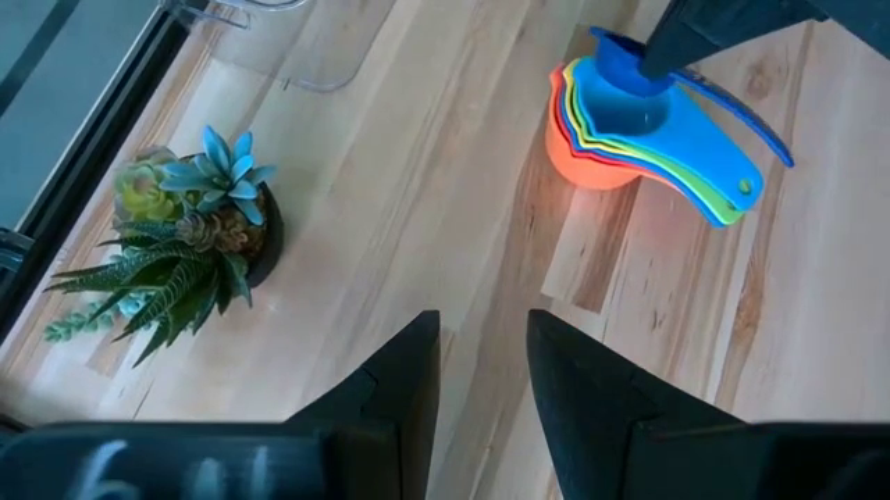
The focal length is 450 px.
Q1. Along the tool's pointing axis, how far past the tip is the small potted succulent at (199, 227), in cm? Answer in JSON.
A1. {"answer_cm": 13.4}

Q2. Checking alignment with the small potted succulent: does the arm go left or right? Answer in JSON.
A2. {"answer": "left"}

